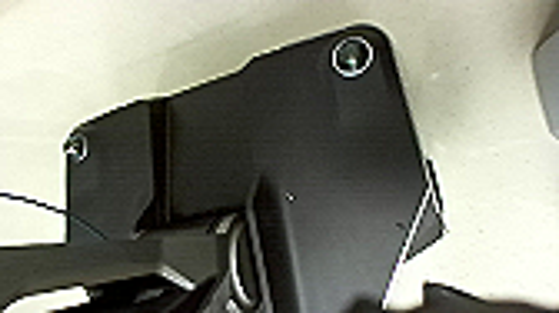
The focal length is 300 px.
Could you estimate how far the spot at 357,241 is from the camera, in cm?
38.5 centimeters.
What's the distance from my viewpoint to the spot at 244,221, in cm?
38.5 centimeters.
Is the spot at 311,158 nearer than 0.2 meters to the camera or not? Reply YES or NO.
NO.
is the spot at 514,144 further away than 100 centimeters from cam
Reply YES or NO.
NO.
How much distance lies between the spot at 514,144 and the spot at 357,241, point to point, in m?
0.425 meters.
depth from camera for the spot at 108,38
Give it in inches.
36.3 inches.
